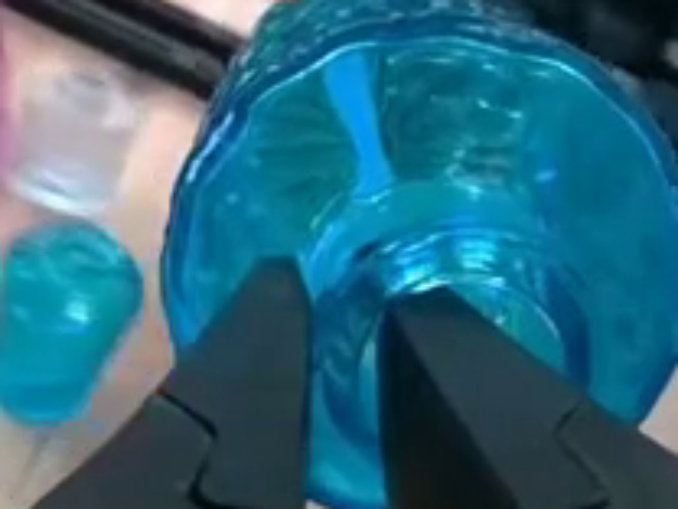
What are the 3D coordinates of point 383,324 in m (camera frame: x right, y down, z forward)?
(0.004, 0.006, 0.095)

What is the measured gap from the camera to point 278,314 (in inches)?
3.60

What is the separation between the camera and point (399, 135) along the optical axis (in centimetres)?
11.4

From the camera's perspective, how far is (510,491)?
0.214 feet

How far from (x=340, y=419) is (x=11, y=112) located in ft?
1.813

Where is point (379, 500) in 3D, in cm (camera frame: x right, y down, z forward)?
(0.4, 2.3, 10.5)

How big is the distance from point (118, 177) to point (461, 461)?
1.890ft

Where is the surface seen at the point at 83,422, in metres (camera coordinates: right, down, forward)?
(-0.128, 0.083, 0.528)

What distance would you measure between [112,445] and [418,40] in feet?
0.204

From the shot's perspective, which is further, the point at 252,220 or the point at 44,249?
the point at 44,249

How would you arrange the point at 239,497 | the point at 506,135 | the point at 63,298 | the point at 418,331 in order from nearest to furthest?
the point at 239,497
the point at 418,331
the point at 506,135
the point at 63,298

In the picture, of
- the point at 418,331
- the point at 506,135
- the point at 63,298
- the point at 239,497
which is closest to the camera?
the point at 239,497

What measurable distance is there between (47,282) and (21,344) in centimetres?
3.4

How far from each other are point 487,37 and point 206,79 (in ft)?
2.154

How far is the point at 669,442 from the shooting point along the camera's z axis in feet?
2.311

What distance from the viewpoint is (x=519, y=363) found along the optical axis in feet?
0.273

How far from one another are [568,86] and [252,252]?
0.039 m

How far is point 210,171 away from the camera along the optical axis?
118mm

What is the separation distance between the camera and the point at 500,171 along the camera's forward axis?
114 mm

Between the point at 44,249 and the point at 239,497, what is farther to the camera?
the point at 44,249

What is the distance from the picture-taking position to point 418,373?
0.082 metres

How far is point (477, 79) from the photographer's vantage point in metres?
0.113
